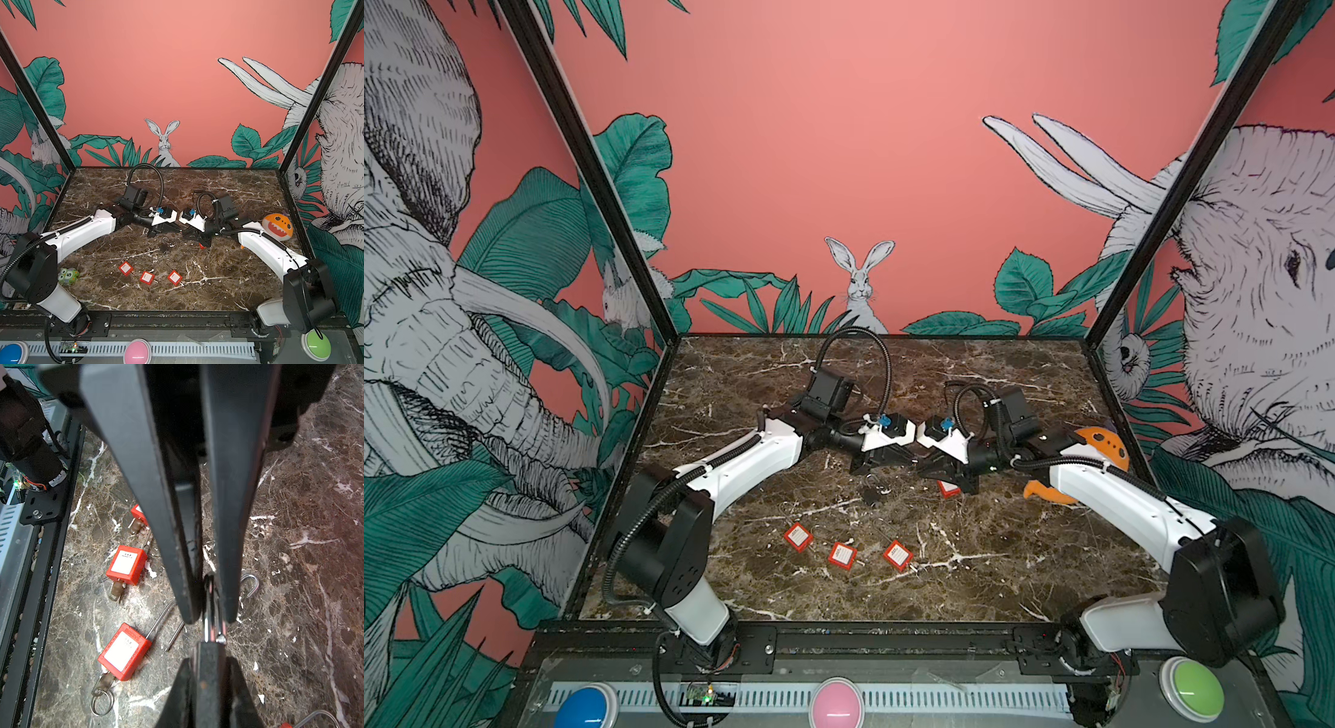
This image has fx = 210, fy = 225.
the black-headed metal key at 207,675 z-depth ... 70 mm
